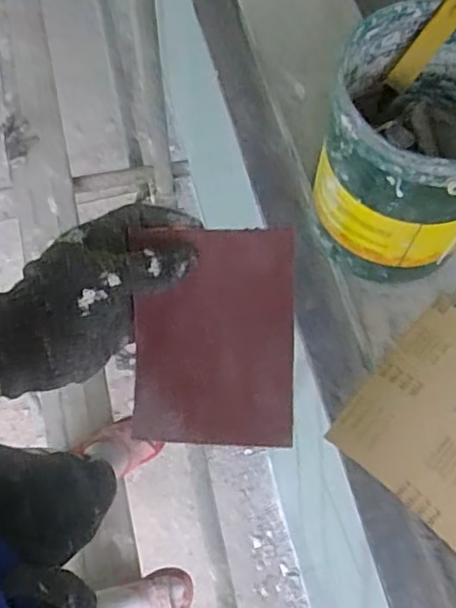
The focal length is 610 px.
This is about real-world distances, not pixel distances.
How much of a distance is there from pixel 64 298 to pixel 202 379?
104 mm

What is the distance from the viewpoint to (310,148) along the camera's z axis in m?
0.705

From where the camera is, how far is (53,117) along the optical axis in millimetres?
1829

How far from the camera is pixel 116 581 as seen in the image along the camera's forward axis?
129.2 centimetres

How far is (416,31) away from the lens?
543mm

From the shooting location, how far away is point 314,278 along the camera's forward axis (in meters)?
0.922

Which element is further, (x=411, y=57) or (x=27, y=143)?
(x=27, y=143)

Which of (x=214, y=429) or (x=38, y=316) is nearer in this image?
(x=38, y=316)

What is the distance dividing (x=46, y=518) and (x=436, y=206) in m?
0.471

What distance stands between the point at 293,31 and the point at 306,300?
0.378 meters

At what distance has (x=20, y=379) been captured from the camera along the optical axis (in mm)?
377

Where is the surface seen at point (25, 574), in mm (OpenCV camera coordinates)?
(-146, 196, 448)

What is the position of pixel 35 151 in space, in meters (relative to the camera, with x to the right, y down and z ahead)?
(-0.558, -0.441, 1.762)

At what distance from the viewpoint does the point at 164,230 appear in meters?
0.412

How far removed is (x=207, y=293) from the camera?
0.407 meters

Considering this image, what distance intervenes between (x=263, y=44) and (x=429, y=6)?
30.9cm

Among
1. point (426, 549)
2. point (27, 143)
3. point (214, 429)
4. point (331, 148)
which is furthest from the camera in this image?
point (27, 143)

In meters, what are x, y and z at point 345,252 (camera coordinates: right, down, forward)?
(0.119, -0.052, 0.616)

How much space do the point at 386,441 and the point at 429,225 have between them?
19.9 centimetres

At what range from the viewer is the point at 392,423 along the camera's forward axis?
570 millimetres

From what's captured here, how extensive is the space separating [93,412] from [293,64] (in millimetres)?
930

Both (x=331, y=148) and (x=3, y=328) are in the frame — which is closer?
(x=3, y=328)

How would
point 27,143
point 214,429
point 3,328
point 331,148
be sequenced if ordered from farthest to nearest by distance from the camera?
1. point 27,143
2. point 331,148
3. point 214,429
4. point 3,328
